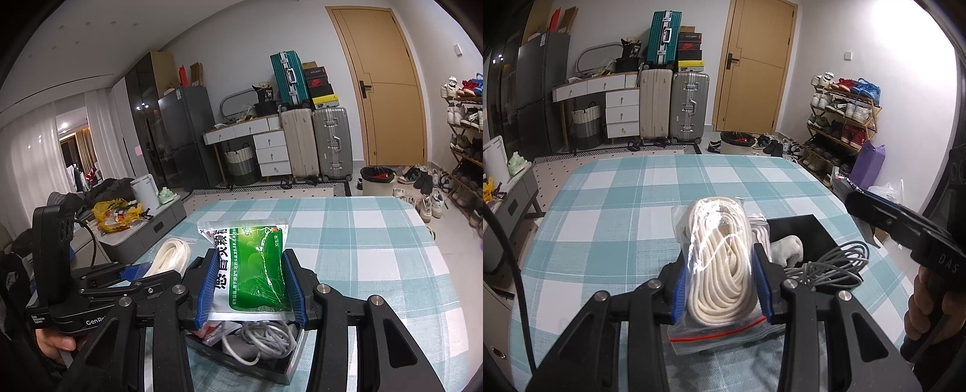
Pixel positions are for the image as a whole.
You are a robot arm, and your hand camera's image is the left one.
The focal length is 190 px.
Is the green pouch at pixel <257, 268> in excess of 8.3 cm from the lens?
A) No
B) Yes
B)
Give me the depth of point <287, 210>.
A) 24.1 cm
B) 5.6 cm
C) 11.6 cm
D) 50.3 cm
D)
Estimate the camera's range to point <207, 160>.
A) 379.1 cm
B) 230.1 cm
B)
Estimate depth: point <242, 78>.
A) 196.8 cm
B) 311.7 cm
A)
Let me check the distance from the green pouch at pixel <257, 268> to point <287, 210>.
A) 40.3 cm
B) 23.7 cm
A)
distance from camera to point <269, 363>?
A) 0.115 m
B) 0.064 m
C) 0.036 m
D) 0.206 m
A)
